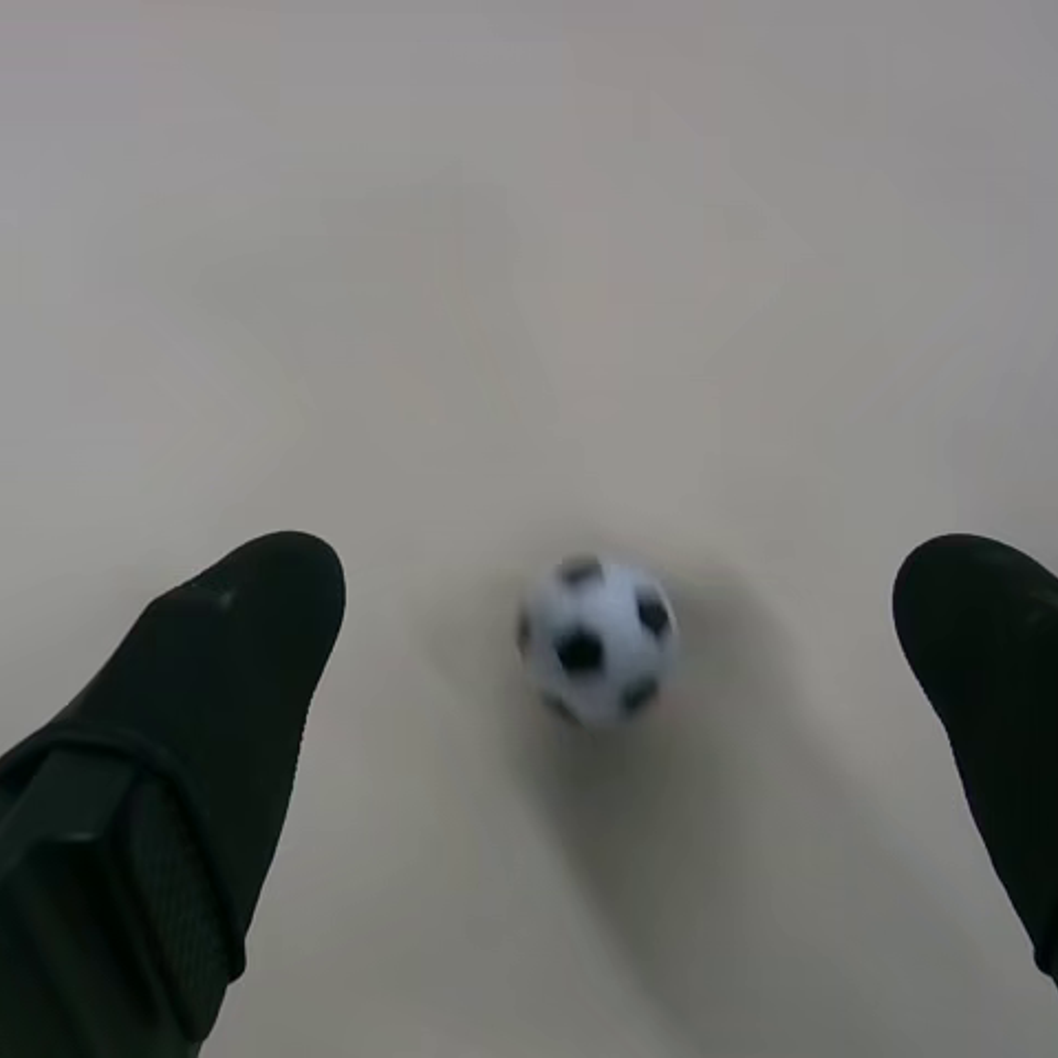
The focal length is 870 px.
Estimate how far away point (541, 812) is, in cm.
11.5
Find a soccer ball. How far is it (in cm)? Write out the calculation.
Position in the image: (598, 638)
Edges: (558, 568), (640, 711)
Span in pixels = sqrt((640 - 558)**2 + (711 - 568)**2) = 165 px
Physical span ~ 2.4 cm
Distance = focal length * physical span / span in pixels = 870 * 2.4 / 165 = 12.7 cm
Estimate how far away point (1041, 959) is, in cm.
7.3
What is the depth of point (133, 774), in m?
0.061
